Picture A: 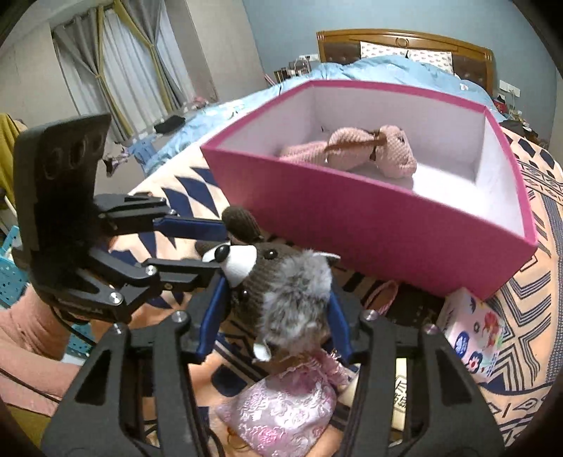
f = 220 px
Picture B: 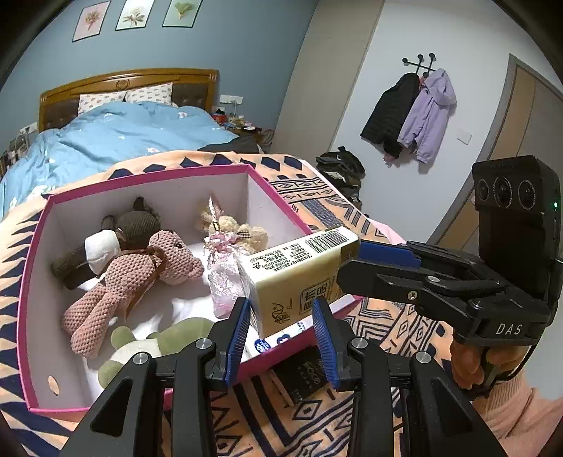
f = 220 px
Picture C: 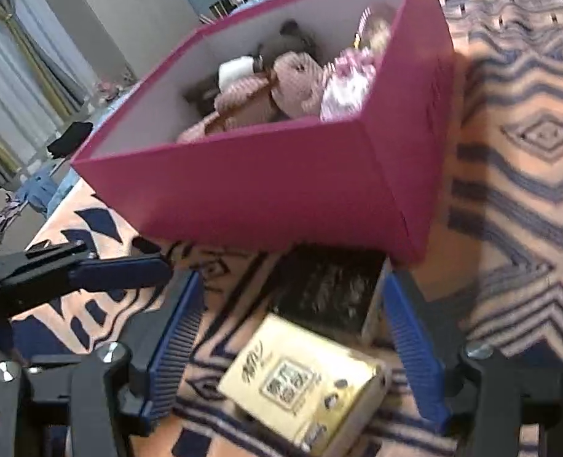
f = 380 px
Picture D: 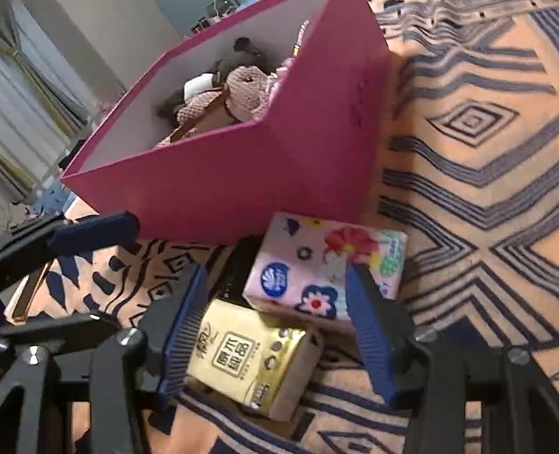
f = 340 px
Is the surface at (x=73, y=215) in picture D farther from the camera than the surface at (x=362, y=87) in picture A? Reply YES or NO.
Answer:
YES
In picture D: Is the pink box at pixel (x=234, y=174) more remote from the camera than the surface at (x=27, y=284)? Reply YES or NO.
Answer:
NO
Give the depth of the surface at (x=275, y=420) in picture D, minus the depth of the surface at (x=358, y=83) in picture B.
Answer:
-47.0 in
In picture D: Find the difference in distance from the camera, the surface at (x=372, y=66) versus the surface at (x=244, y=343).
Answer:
3.0 in
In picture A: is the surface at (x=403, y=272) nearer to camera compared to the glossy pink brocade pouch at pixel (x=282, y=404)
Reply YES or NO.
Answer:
NO
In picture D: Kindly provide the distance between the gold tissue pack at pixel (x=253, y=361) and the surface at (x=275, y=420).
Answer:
1.5 in
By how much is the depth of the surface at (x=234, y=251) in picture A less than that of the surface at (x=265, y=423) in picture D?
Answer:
1.7 in
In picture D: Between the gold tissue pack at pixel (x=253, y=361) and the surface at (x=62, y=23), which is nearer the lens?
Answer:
The gold tissue pack at pixel (x=253, y=361)
